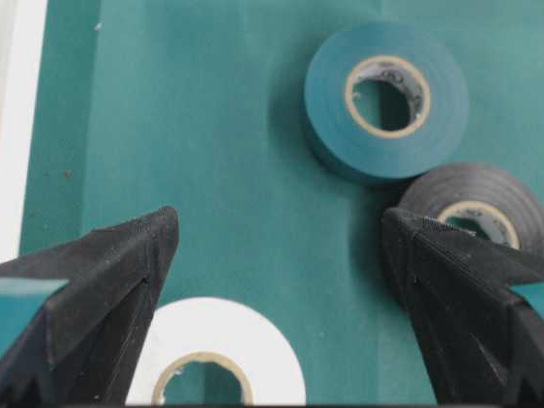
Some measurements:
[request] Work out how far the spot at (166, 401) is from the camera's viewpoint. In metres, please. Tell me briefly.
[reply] Looking through the camera, the spot at (166, 401) is about 0.238 metres away.
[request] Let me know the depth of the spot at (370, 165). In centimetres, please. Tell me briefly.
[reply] The distance from the camera to the spot at (370, 165) is 25.0 centimetres.
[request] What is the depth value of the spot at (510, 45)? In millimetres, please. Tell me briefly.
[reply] Looking through the camera, the spot at (510, 45) is about 292 millimetres away.
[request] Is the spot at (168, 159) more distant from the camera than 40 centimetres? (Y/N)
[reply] N
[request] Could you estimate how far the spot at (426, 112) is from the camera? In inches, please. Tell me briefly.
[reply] The camera sees the spot at (426, 112) at a depth of 10.1 inches.
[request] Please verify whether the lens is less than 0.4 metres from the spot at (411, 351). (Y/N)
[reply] Y
